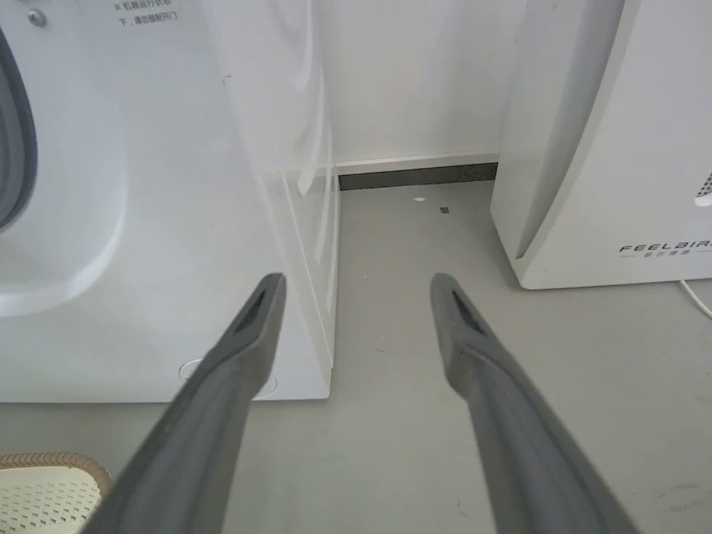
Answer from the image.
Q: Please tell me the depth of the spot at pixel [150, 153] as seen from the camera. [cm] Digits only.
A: 22
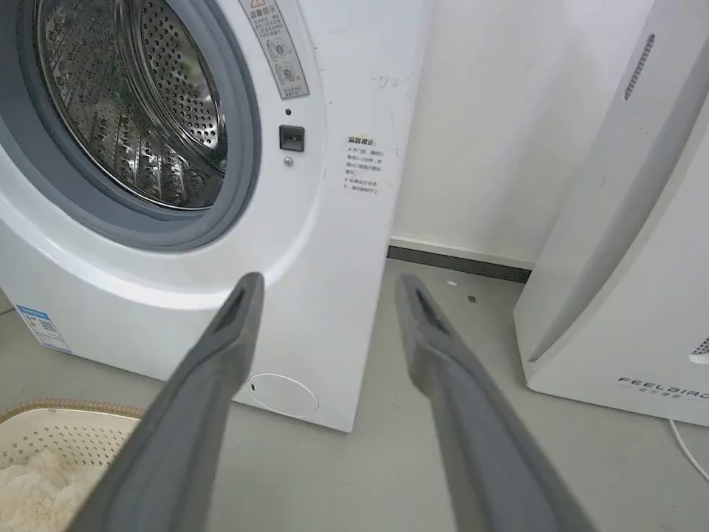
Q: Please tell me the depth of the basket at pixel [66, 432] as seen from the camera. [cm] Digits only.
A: 46
